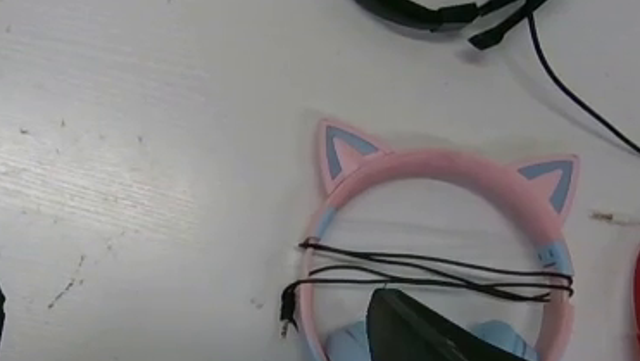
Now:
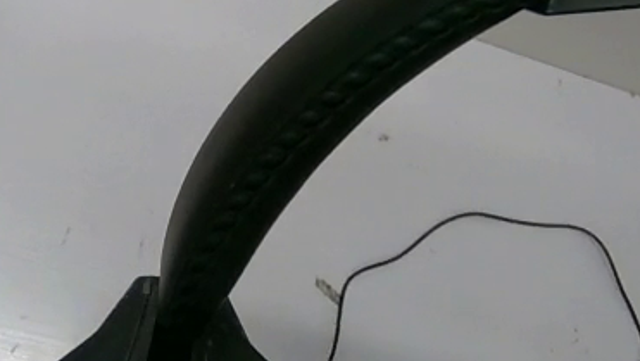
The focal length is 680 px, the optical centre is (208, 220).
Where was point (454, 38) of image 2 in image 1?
moved
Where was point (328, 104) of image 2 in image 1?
moved
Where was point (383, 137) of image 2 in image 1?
out of view
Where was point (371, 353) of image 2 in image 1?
[607, 8]
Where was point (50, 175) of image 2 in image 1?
out of view
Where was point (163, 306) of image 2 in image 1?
on the gripper
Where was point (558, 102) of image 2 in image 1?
out of view
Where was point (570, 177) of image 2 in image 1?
out of view
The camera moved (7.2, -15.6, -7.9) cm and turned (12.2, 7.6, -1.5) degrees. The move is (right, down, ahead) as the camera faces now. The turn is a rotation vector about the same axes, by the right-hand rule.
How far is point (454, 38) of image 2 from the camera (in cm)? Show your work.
In image 1: it moved, so can't triangulate
Estimated depth: about 9.8 cm
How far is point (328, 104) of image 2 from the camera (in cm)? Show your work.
In image 1: it moved, so can't triangulate
Estimated depth: about 9.9 cm
